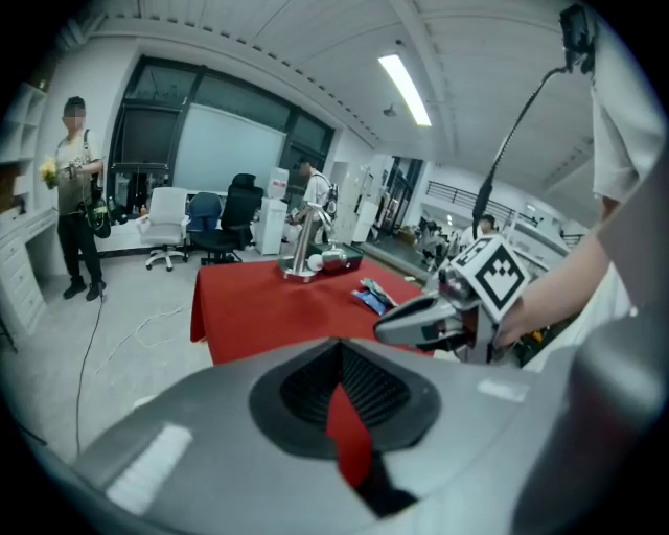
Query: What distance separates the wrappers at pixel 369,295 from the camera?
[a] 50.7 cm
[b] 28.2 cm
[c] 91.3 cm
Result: [a]
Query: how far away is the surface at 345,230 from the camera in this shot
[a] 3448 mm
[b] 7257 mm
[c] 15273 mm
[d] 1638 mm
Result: [a]
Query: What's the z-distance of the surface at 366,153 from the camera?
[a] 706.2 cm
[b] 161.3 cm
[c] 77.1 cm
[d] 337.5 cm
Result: [d]
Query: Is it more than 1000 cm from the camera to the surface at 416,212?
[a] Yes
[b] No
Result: [b]
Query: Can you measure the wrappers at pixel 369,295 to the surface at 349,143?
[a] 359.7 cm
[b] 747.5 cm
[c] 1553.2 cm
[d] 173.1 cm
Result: [a]
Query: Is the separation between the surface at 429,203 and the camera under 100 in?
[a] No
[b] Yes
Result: [a]
